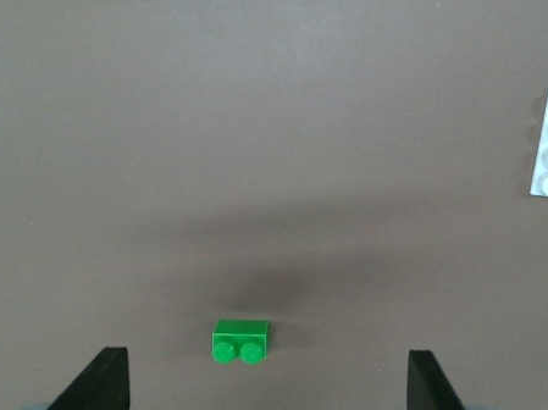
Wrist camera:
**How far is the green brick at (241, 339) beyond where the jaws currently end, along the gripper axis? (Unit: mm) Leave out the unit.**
367

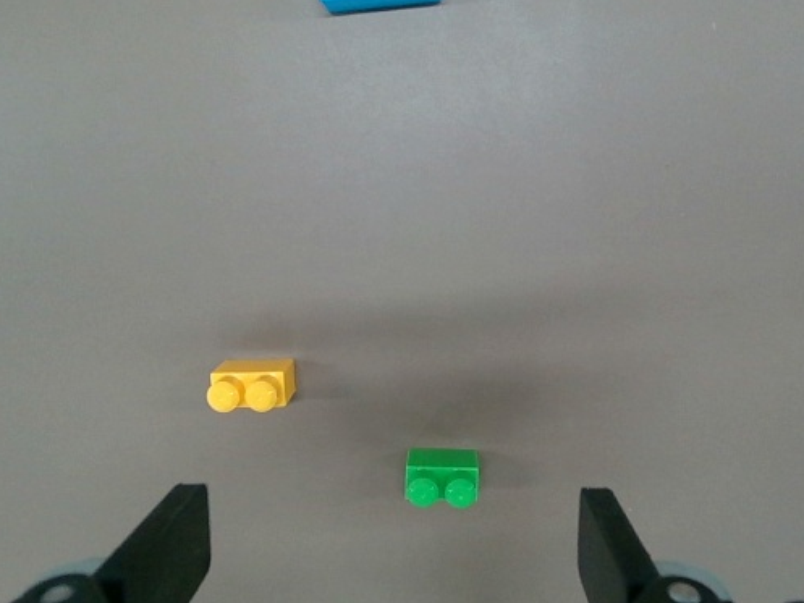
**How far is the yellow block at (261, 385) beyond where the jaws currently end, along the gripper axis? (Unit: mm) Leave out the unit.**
345

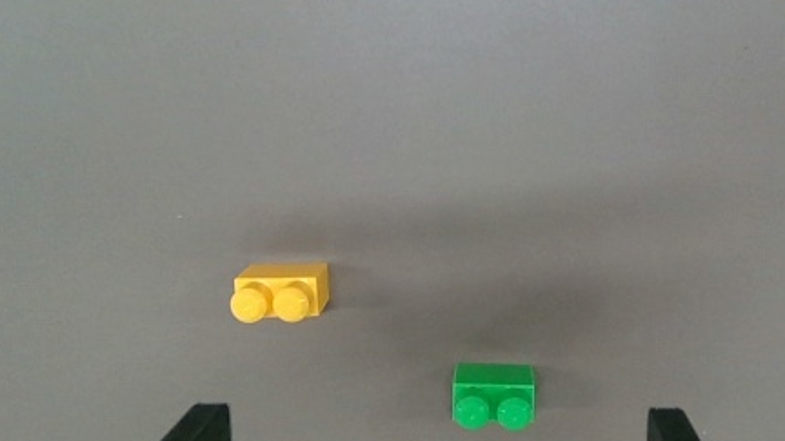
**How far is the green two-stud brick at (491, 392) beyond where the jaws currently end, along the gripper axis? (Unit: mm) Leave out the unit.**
358

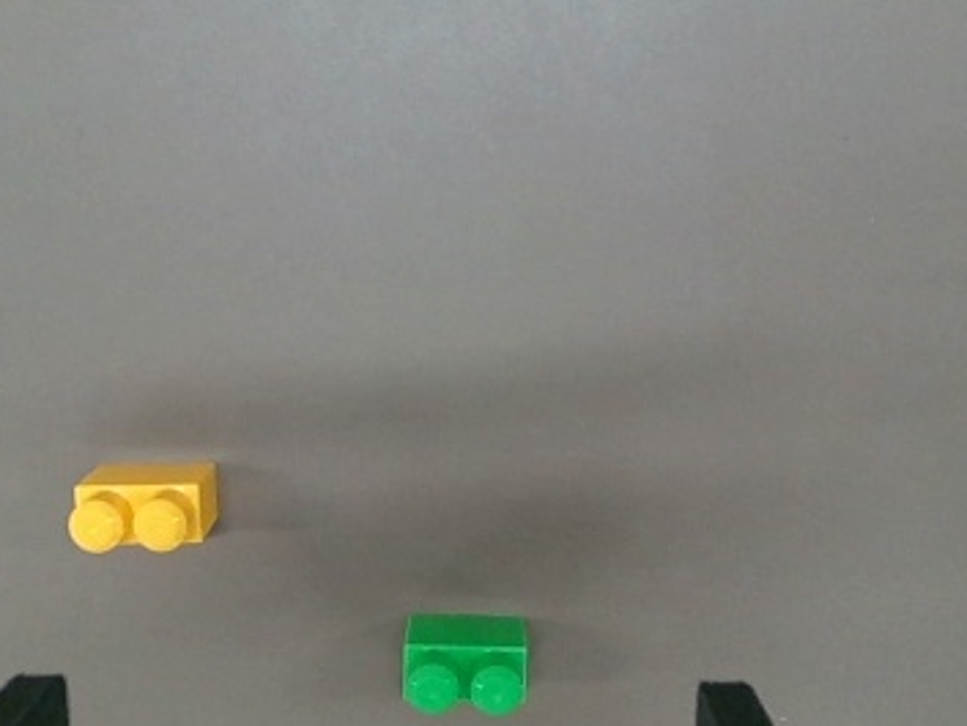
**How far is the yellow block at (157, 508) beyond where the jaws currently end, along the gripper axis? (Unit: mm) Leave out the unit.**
345

